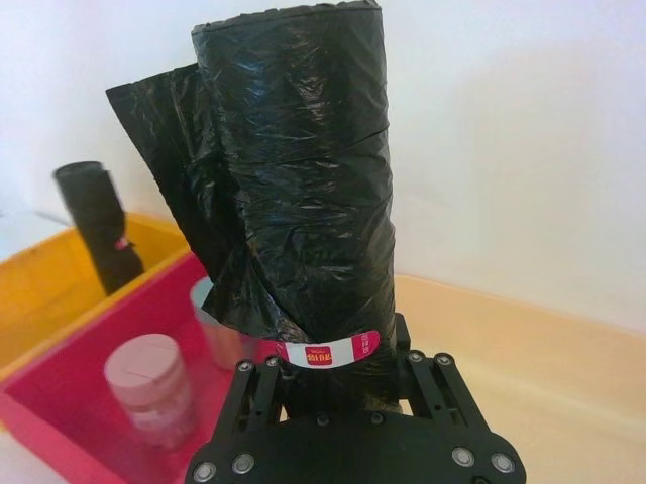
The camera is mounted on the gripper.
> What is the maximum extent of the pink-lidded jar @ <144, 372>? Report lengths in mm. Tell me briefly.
Somewhere around 89 mm.
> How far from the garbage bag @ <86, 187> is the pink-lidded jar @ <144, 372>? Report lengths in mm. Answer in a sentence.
It comes to 204 mm.
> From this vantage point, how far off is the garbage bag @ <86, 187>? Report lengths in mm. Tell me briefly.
Around 376 mm.
